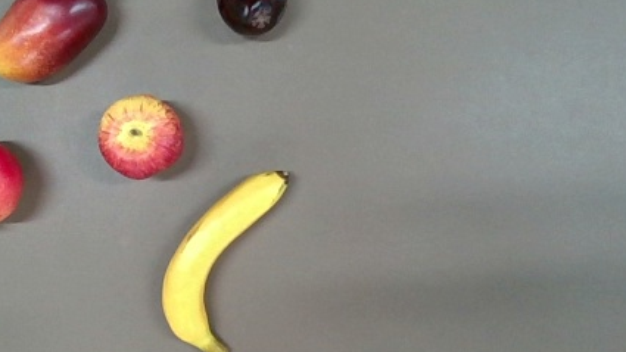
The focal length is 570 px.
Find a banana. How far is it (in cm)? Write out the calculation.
Pixel: (190, 265)
Opposite edges: (186, 342), (244, 180)
Apparent span = √((244 - 186)² + (342 - 180)²) = 172 px
Actual span ≈ 16.3 cm
Depth = focal length · actual span / apparent span = 570 · 16.3 / 172 = 54.0 cm
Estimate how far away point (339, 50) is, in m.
0.529
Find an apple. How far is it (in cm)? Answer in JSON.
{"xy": [140, 137], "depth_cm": 48.4}
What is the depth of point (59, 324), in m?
0.573
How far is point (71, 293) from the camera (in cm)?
56.9
